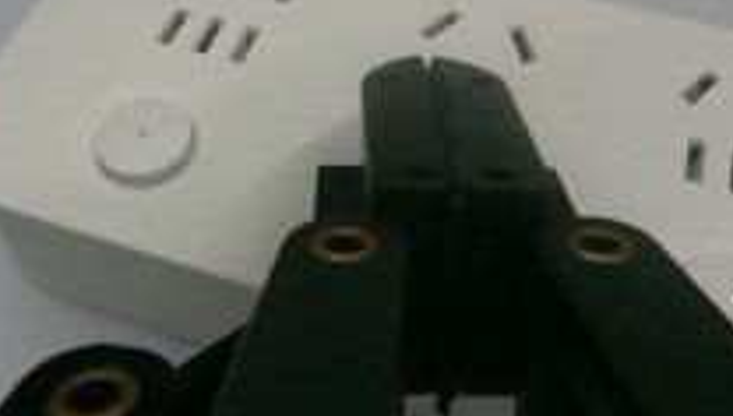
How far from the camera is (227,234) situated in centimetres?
10.7

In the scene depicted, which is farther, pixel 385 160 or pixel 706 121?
pixel 706 121

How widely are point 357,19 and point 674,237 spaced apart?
0.198ft

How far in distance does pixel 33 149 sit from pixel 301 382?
73mm

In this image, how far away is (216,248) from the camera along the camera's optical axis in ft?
0.346

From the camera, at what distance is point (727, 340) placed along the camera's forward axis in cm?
6.4

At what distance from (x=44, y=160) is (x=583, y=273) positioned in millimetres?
80

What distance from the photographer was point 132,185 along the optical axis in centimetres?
11.0

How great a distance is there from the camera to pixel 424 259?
0.274 feet

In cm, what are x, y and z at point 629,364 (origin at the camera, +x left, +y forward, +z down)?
(-2.1, 6.1, 1.2)

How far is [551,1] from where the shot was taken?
12.8 centimetres

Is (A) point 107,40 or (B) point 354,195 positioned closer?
(B) point 354,195

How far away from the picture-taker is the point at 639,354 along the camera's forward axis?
0.204 feet

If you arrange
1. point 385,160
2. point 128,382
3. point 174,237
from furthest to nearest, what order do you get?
point 174,237
point 385,160
point 128,382

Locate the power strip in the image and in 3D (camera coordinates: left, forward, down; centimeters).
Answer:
[611,96], at (-3.8, 11.8, -1.7)

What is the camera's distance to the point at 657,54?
0.122 m

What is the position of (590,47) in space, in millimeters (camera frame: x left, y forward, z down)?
(-37, 123, -26)
